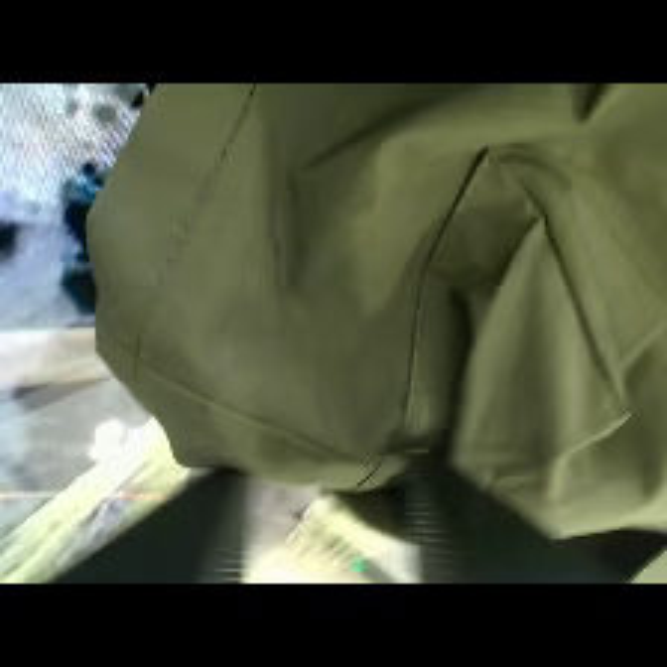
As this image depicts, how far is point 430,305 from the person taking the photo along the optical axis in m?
0.175

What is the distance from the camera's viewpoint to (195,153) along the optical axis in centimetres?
16.0

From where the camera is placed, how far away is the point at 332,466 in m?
0.168

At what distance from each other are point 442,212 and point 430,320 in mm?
26

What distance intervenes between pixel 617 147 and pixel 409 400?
0.080m

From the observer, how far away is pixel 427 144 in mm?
166

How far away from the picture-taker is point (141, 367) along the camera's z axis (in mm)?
161

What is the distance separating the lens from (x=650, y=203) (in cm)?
17.8

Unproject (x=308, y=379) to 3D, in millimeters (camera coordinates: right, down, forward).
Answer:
(-1, 8, 167)

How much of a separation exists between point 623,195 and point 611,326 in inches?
1.29

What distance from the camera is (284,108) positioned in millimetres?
164

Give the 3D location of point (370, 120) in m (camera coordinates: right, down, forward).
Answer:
(0.014, -0.052, 0.165)

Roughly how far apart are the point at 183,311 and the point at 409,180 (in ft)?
0.199

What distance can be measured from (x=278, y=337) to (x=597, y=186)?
0.088 meters

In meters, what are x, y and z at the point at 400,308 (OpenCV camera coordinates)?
(0.022, -0.009, 0.173)

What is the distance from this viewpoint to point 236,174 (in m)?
0.162

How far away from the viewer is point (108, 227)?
0.157 m

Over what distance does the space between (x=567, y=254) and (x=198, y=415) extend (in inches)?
3.79
